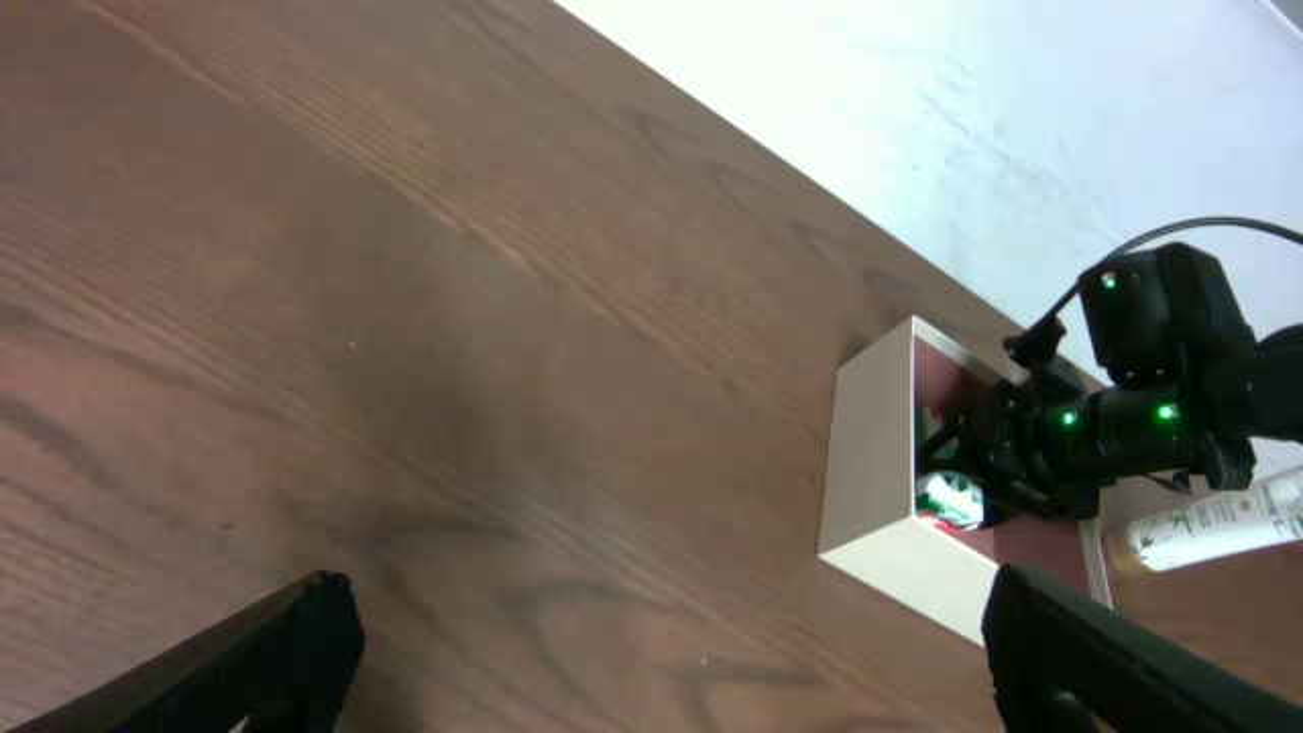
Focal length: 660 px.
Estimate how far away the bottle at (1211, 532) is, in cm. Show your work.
True span ≈ 5.1 cm
Endpoints: (1201, 500), (1219, 556)
Span in the image = √((1219 − 1201)² + (556 − 500)²) = 59 px
Depth = focal length × true span / span in the image = 660 × 5.1 / 59 = 57.1 cm
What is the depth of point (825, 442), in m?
0.542
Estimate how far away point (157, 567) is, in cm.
29.0
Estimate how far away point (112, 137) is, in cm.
37.6
